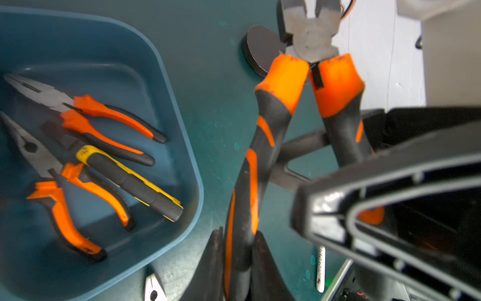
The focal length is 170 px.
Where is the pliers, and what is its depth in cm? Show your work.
Location: (42, 93)
Opposite edges: (73, 131), (91, 96)
Apparent size = sqrt((91 - 73)**2 + (131 - 96)**2) = 39 px
Actual size ~ 4.3 cm
Distance = focal length * actual size / apparent size = 170 * 4.3 / 39 = 18.7 cm
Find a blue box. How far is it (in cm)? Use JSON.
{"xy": [84, 53], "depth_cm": 20.6}
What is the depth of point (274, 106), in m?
0.08
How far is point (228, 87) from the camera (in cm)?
33.8
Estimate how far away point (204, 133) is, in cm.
29.0
